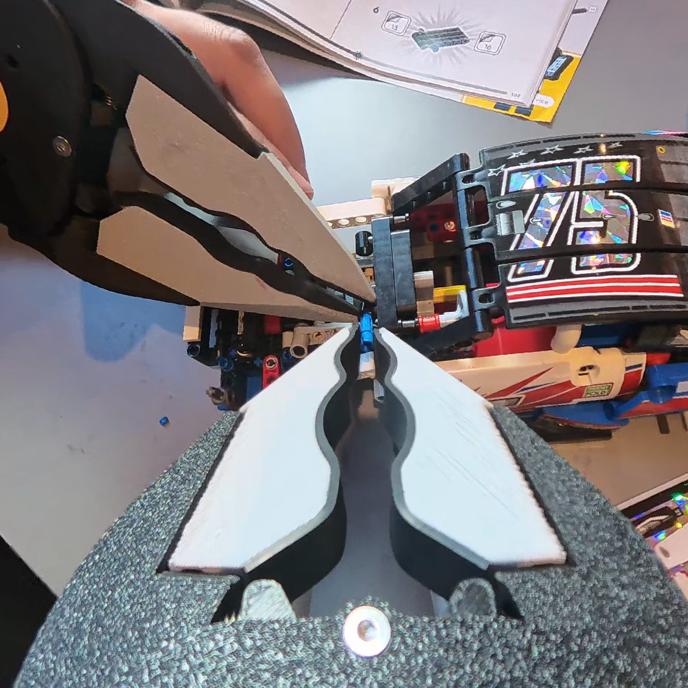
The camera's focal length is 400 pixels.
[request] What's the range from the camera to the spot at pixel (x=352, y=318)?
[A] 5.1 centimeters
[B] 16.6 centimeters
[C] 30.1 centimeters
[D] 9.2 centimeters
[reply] [B]
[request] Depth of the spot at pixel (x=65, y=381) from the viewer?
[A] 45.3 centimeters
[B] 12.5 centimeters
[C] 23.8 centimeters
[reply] [C]
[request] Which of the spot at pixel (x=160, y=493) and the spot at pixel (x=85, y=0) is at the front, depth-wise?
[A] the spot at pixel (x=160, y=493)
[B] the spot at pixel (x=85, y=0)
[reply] [A]
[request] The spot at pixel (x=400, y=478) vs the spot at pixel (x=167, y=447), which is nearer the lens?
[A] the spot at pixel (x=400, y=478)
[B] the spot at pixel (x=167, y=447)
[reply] [A]
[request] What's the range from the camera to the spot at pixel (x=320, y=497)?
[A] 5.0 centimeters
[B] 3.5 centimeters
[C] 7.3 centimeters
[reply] [C]
